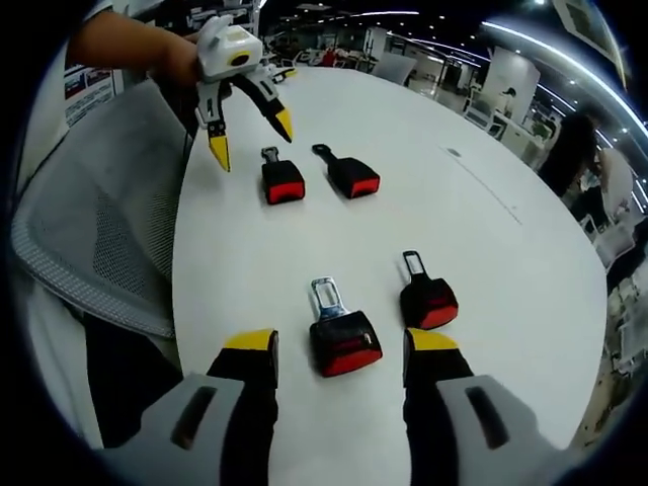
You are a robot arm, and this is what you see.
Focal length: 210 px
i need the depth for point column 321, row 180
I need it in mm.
roughly 308 mm
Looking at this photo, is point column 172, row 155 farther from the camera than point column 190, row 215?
yes
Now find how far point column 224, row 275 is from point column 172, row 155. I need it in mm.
roughly 294 mm
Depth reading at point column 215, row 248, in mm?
roughly 214 mm
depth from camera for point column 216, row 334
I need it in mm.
roughly 158 mm
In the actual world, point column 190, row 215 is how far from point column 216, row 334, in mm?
roughly 165 mm
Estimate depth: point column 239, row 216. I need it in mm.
roughly 248 mm
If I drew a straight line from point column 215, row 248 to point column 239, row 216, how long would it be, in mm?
roughly 54 mm
